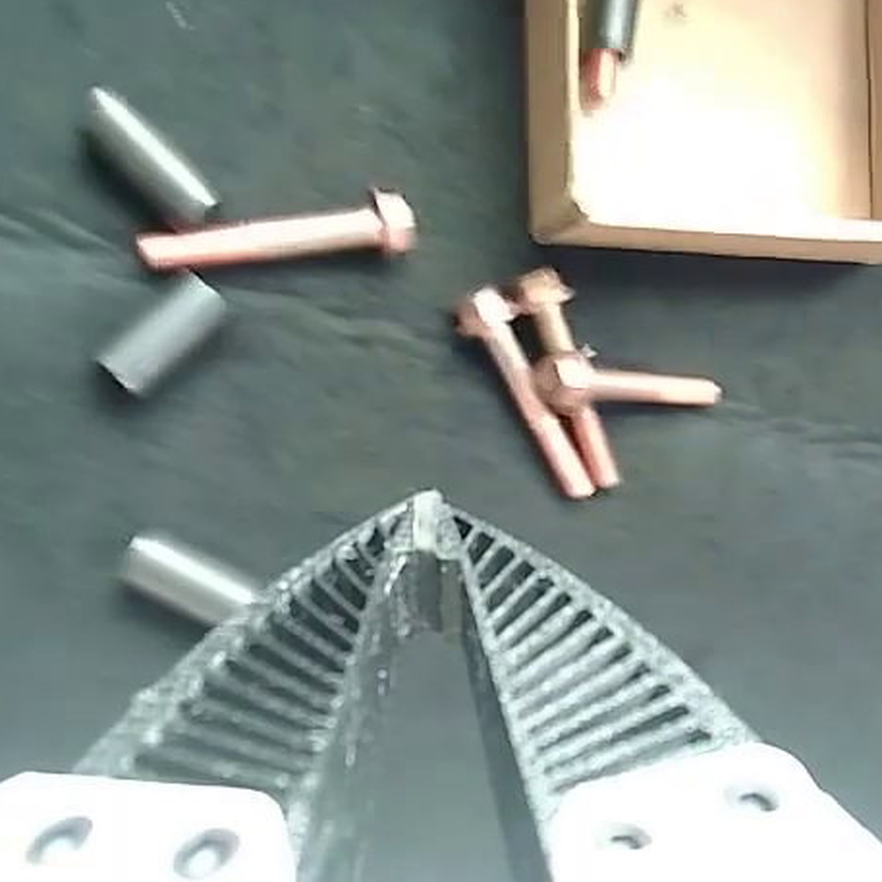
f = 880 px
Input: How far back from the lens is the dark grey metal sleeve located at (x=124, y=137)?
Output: 0.218 m from the camera.
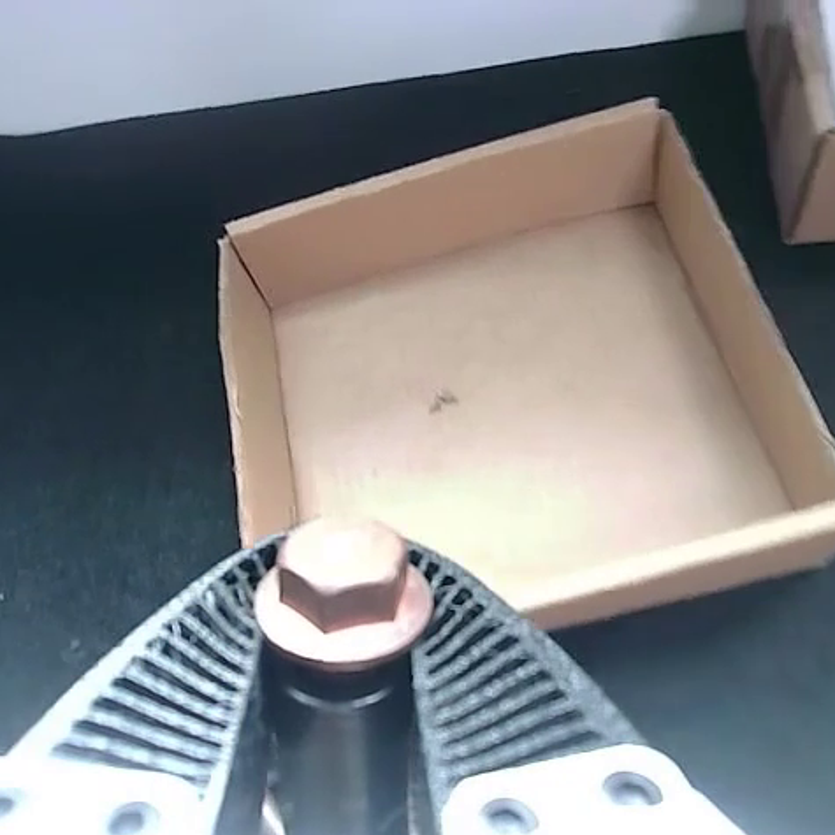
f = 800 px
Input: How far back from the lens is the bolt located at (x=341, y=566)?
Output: 0.101 m from the camera.
